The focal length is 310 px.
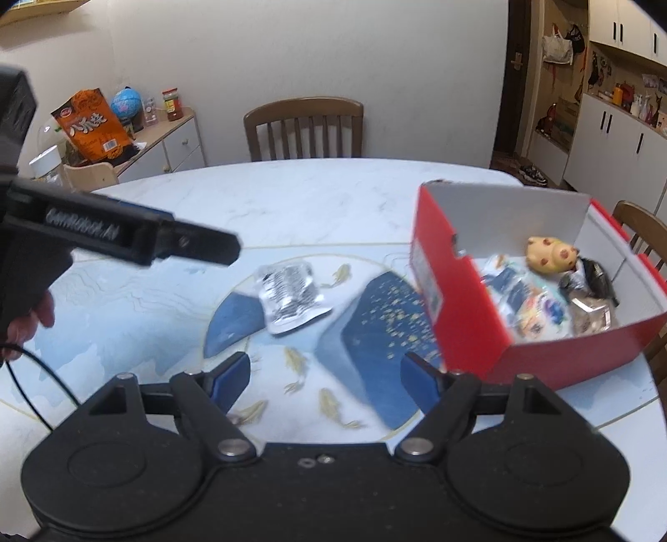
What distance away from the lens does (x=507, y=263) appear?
30.6 cm

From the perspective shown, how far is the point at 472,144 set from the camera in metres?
1.142

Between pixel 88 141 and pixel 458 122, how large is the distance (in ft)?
4.337

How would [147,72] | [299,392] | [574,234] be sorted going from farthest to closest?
1. [147,72]
2. [574,234]
3. [299,392]

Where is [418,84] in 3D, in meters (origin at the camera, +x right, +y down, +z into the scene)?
(0.354, -0.772, 0.980)

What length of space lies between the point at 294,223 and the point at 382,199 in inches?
6.00

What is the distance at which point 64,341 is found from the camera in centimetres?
29.9

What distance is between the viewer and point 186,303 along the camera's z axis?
343 millimetres

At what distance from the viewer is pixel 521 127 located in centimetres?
231.6

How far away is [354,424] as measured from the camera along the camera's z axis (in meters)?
0.238

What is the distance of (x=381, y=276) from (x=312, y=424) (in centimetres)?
19.1

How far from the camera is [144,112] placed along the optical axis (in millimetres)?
996

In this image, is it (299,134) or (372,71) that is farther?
(299,134)

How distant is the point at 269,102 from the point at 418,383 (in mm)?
1231

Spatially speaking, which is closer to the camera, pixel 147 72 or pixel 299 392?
pixel 299 392

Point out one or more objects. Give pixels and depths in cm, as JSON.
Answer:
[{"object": "side cabinet", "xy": [167, 142], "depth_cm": 88.9}, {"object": "box", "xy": [459, 300], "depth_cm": 23.4}]

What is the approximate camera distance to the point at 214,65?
921mm

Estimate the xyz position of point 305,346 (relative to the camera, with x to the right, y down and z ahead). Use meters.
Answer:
(-0.021, 0.059, 0.296)
